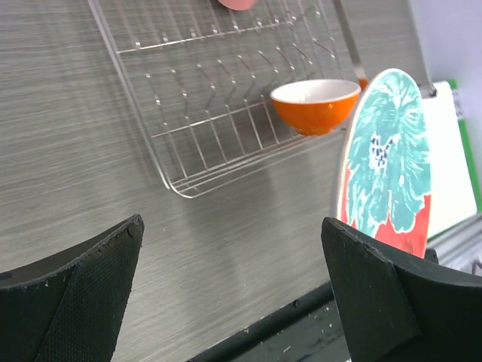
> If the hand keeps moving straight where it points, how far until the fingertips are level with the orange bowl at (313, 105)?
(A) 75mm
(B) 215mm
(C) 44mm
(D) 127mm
(B)
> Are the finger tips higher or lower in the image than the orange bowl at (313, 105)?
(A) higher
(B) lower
(B)
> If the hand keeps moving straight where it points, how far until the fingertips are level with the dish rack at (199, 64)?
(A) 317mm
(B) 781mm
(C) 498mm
(A)
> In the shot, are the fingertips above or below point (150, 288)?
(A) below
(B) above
(B)
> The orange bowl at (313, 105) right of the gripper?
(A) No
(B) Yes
(B)
